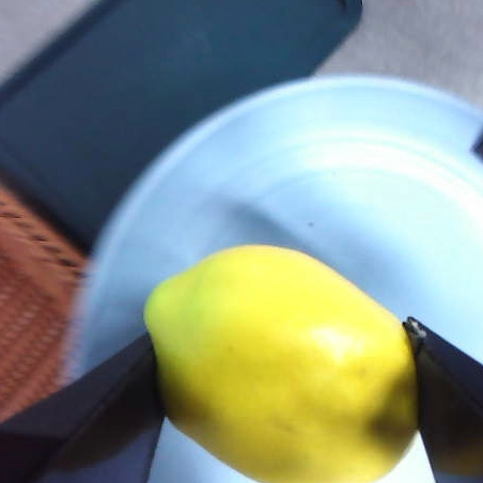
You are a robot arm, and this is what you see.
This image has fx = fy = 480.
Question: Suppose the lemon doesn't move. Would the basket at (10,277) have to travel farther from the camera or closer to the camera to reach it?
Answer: closer

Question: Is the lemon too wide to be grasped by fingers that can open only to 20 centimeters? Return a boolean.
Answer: false

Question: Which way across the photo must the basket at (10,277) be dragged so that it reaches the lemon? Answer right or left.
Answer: right

